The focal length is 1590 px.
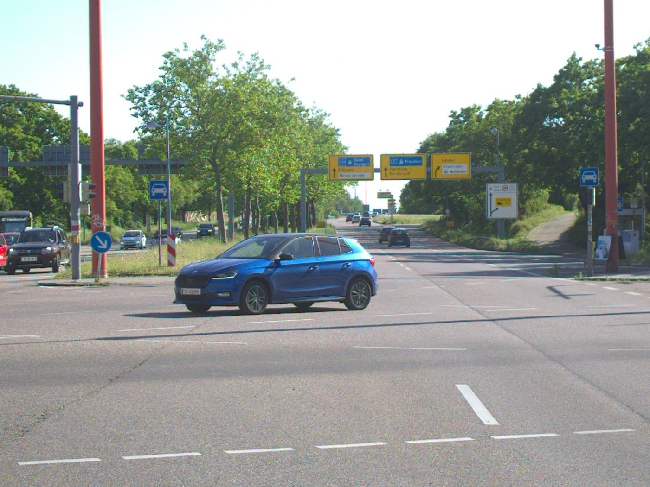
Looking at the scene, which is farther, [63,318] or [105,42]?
[105,42]

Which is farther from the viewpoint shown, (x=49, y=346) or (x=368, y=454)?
(x=49, y=346)

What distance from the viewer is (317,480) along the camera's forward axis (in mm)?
9859

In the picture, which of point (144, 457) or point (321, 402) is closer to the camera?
point (144, 457)

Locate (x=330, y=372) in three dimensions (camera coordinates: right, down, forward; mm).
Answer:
(59, 1372, 17036)

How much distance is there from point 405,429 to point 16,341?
389 inches

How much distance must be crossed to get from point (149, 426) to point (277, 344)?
8151 mm

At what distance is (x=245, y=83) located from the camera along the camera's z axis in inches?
3136

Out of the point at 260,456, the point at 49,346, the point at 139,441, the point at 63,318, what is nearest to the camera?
the point at 260,456

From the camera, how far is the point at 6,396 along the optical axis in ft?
47.8

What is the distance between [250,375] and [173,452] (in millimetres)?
5567

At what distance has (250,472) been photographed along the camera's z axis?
10250 mm

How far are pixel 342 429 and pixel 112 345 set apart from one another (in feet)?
28.2

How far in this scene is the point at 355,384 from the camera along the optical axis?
1567cm

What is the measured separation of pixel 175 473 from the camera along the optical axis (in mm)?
10240

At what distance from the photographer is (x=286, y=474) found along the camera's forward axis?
1018cm

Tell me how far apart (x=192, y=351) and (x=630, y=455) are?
933 centimetres

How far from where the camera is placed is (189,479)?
10.0 meters

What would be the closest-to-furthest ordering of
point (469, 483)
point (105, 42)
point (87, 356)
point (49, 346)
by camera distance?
point (469, 483)
point (87, 356)
point (49, 346)
point (105, 42)

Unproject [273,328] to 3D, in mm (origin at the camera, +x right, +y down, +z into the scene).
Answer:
(-789, 1279, 24148)

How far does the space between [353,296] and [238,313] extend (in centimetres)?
234

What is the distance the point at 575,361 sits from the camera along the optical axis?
18525 mm

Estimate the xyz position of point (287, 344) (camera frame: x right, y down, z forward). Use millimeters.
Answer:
(-480, 1299, 20561)
